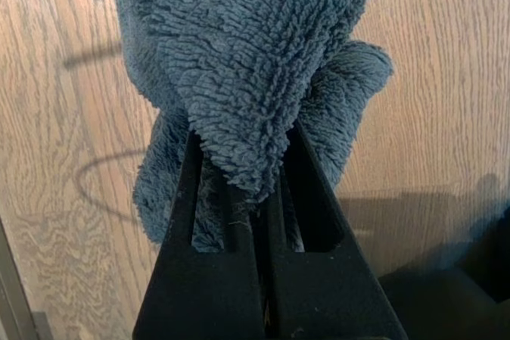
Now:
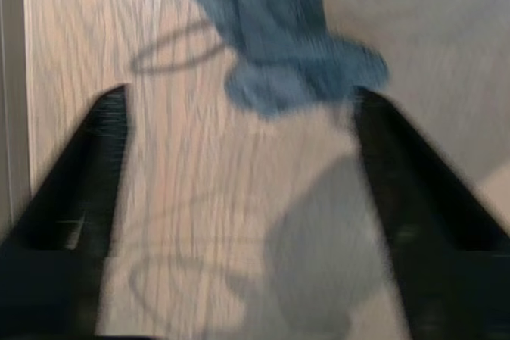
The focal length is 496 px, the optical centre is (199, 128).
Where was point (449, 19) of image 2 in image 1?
out of view
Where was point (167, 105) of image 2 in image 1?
out of view
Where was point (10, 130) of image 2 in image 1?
out of view
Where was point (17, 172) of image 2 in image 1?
out of view
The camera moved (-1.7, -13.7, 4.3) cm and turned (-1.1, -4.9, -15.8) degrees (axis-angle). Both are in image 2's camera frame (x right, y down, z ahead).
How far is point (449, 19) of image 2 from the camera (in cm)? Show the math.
In image 1: out of view, so can't triangulate
Estimated depth ≈ 34.6 cm
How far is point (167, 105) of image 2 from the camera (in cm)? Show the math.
In image 1: out of view, so can't triangulate
Estimated depth ≈ 41.9 cm
